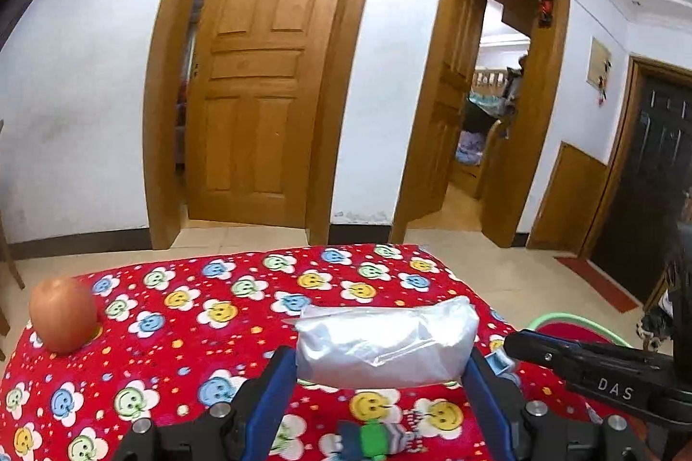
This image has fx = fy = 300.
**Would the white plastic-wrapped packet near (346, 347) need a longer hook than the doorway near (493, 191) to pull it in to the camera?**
no

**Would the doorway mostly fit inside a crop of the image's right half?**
yes

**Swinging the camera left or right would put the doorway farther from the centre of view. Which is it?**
left

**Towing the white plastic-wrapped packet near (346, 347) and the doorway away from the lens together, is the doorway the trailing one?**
no

